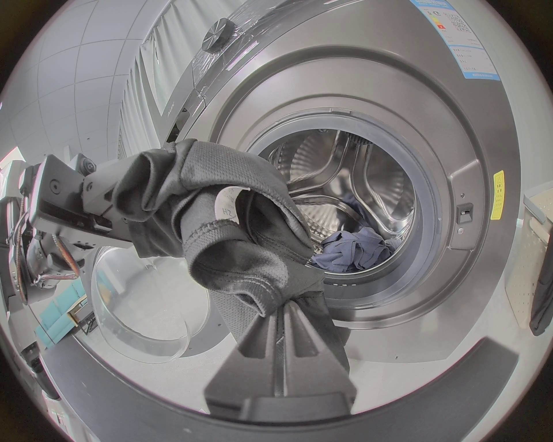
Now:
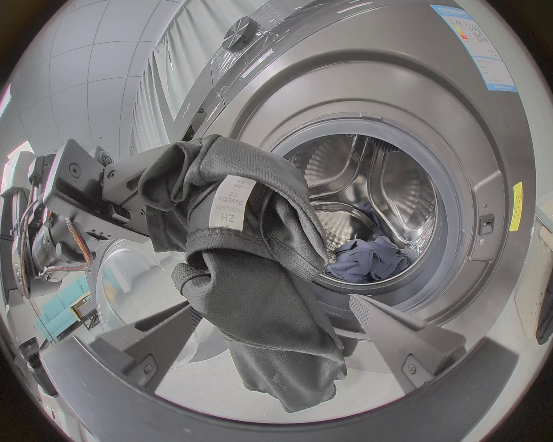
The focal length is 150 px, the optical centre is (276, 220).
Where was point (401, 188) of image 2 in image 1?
[386, 180]
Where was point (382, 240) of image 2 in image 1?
[366, 231]
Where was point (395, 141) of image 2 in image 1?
[364, 134]
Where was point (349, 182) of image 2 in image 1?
[333, 175]
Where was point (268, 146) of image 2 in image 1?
[247, 143]
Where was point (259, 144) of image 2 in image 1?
[238, 142]
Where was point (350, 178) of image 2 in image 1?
[334, 171]
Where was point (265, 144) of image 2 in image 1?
[244, 141]
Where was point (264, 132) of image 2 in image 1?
[243, 129]
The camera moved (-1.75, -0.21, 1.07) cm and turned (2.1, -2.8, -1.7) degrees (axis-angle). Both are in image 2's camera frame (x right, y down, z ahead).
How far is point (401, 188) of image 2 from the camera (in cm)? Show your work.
Match in image 1: (386, 180)
Lens distortion: too large to triangulate
Estimated depth: about 34.0 cm
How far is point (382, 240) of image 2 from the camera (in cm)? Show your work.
Match in image 1: (366, 231)
Lens distortion: too large to triangulate
Estimated depth: about 32.4 cm
